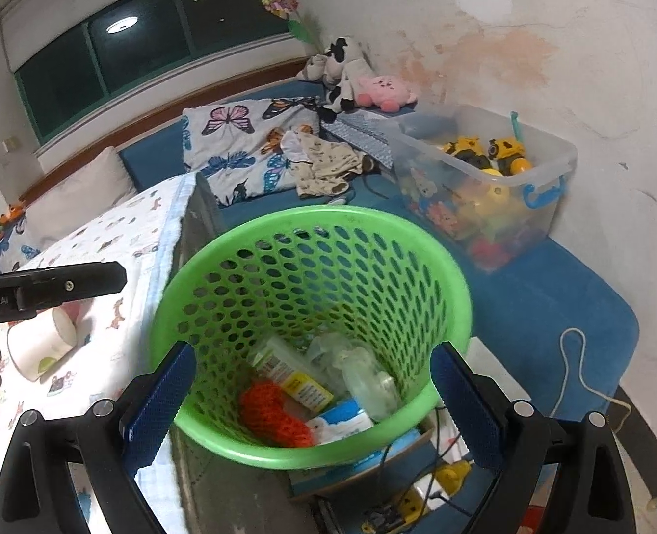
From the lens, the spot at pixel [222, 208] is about 1.093 m away.
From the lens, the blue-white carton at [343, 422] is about 0.283 m away.
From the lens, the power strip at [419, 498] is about 0.296 m away.
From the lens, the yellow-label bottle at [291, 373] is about 0.336 m away.
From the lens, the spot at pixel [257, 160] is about 1.102 m away.
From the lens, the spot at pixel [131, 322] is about 0.267 m away.
